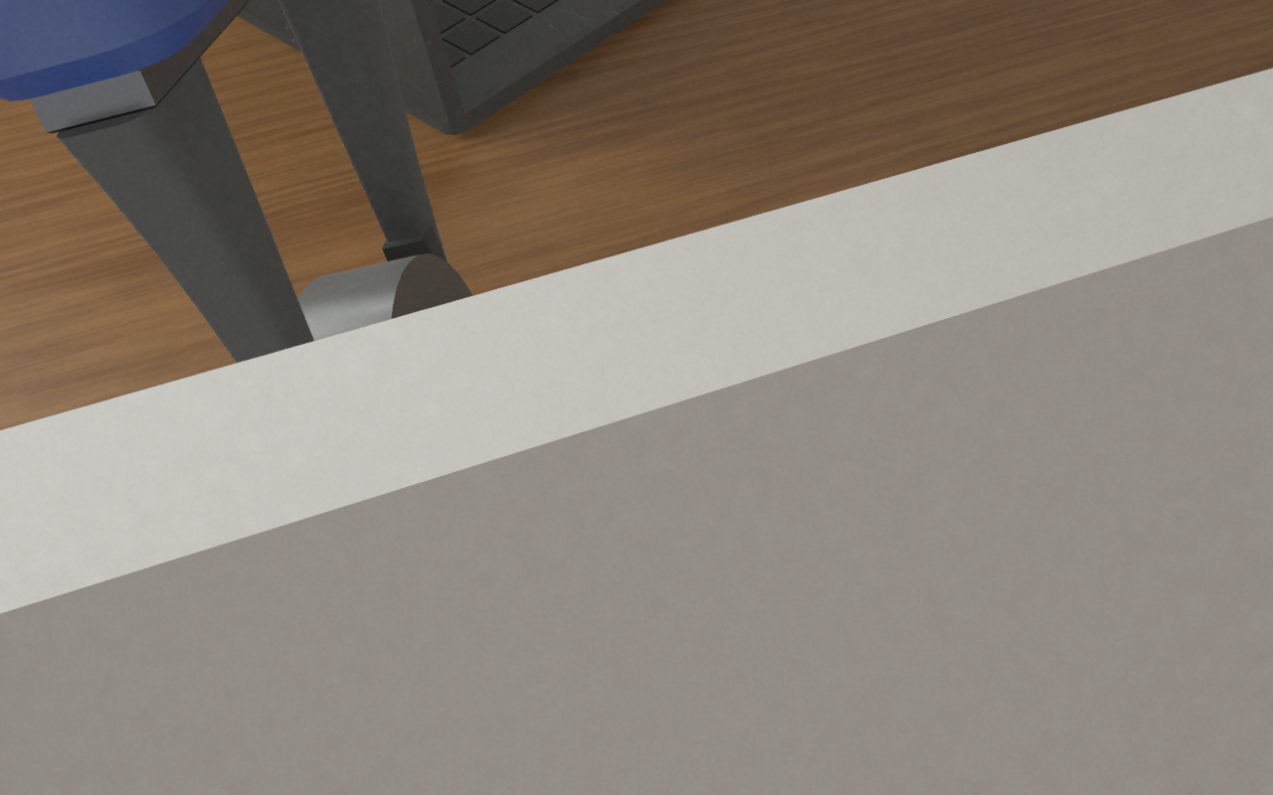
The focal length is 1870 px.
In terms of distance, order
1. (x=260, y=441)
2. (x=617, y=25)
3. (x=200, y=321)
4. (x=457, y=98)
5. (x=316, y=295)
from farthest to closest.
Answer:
(x=617, y=25) → (x=457, y=98) → (x=200, y=321) → (x=316, y=295) → (x=260, y=441)

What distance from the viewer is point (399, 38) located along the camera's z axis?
2.234ft

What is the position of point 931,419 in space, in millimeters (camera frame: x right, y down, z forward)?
(28, 2, 180)

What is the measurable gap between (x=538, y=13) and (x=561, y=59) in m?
0.026

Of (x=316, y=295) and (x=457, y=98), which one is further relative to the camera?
(x=457, y=98)

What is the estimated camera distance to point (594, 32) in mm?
748

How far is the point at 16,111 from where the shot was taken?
725 mm

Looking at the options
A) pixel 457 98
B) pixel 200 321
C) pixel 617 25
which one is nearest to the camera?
pixel 200 321

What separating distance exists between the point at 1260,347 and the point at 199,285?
0.484 feet

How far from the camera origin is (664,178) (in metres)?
0.698

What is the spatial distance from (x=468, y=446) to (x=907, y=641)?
0.068 meters

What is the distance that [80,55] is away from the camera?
0.235 metres

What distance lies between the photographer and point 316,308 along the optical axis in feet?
1.026

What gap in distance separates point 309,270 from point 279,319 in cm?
39.2

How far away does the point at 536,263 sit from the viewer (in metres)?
0.664

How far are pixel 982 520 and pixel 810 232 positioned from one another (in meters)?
0.039

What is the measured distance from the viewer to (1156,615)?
226 mm

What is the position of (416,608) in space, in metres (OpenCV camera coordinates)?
(-0.020, 0.019, 0.167)

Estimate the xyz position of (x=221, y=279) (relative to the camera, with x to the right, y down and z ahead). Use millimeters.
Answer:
(-59, -17, 267)

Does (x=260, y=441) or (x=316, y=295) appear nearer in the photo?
(x=260, y=441)

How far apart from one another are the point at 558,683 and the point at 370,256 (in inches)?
19.53

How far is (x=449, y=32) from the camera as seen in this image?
0.743 m
